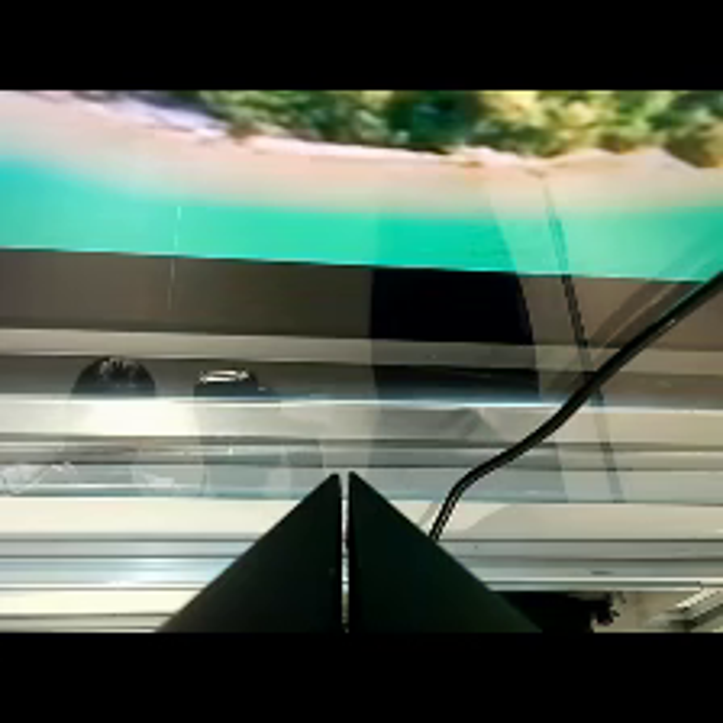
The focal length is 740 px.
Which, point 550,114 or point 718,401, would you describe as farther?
point 718,401

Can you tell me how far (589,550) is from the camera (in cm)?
48.6

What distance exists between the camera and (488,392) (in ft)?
1.350

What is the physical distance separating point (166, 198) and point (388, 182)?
0.285 ft

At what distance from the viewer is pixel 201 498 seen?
433 millimetres

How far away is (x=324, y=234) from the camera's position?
0.307 meters

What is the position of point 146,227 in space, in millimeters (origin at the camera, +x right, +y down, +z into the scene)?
(-68, -71, 300)

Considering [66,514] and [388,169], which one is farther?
[66,514]

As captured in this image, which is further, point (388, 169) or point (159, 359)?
point (159, 359)

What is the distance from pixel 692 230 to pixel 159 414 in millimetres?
273

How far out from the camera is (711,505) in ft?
1.481

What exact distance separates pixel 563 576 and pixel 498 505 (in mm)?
88

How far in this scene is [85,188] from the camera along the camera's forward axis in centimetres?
28.1

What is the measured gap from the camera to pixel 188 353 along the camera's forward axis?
1.259ft

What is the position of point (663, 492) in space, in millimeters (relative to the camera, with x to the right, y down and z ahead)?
(211, 55, 448)

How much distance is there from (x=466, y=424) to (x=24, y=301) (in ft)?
0.800

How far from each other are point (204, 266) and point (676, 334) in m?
0.247

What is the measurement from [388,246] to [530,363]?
125 millimetres

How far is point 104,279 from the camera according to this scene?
33.3 centimetres

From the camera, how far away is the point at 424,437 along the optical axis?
429 mm

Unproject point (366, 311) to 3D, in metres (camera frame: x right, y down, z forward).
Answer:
(0.025, -0.043, 0.354)
